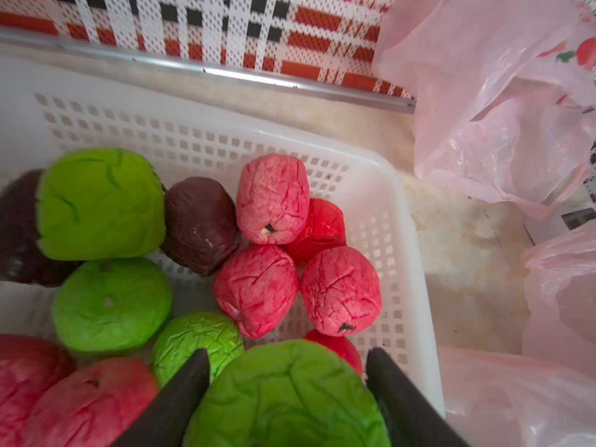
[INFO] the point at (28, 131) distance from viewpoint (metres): 0.18
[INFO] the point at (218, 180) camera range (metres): 0.24
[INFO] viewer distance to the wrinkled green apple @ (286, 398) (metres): 0.07
